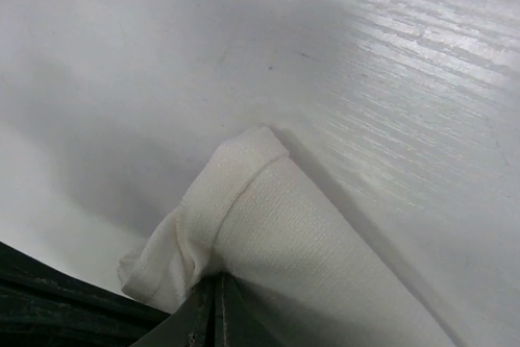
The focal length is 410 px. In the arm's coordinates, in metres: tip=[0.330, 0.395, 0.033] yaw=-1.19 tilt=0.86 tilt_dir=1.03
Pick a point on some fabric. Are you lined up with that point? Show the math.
Fabric: at (252, 219)
Going straight down, the gripper lands at: (227, 281)
Gap right in the image ≈ 0.020 m
Gap up in the image ≈ 0.028 m
Image right, in the arm's axes = (cos(yaw), sin(yaw)) = (cos(-1.19), sin(-1.19)) = (0.372, -0.928)
Image up, in the arm's axes = (-sin(yaw), cos(yaw)) = (0.928, 0.372)
Move = gap right × image right + gap up × image up = 0.020 × (0.372, -0.928) + 0.028 × (0.928, 0.372) = (0.033, -0.008) m
Goal = tip + move = (0.330, 0.395) + (0.033, -0.008) = (0.363, 0.387) m
Distance to move = √(0.033² + (-0.008)²) = 0.034 m
Lined up (within 0.02 m)? 0.034 ≥ 0.02, so no
